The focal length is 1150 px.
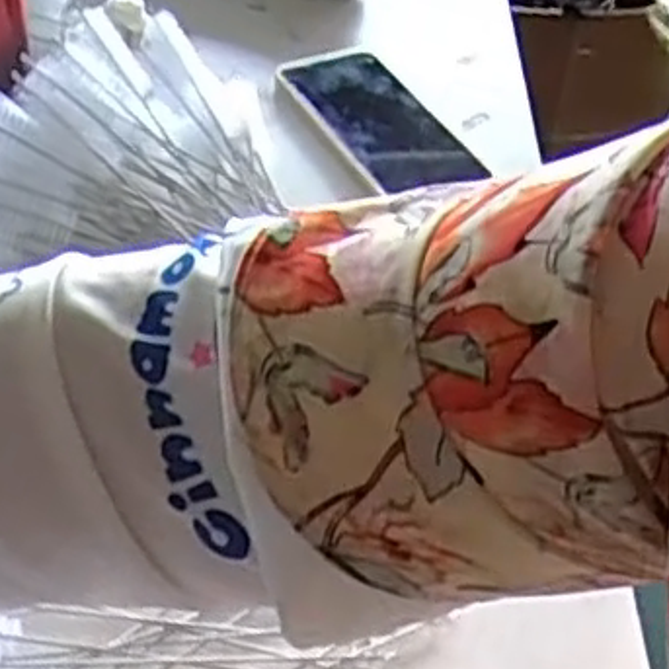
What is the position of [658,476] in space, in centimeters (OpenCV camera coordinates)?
(6.5, 2.9, 23.2)

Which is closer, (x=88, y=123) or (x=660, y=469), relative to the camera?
(x=660, y=469)

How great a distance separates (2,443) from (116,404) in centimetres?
3.1

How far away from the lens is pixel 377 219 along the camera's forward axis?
0.879 feet

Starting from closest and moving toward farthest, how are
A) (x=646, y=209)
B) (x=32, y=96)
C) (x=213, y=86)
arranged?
(x=646, y=209)
(x=32, y=96)
(x=213, y=86)

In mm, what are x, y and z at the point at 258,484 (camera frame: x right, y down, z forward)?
(-17, 34, 263)

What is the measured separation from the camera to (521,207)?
24.0cm

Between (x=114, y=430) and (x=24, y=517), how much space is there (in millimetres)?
34

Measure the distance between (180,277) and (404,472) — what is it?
0.253ft

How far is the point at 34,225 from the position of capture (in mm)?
568

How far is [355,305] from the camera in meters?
0.250

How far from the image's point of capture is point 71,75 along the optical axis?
0.593 meters

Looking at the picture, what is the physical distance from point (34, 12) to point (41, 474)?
506mm

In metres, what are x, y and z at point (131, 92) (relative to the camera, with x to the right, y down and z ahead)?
(-0.106, -0.126, 0.601)

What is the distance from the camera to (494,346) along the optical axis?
0.231m

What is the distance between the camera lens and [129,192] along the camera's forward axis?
0.587 meters

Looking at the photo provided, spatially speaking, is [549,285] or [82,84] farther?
[82,84]

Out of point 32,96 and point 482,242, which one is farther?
point 32,96

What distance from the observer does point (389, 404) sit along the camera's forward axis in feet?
0.808

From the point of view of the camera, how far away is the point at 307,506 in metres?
0.262

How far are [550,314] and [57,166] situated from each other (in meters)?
0.400

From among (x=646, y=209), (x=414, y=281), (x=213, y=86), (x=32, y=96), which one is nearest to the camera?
(x=646, y=209)

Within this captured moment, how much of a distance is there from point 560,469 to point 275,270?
78 millimetres
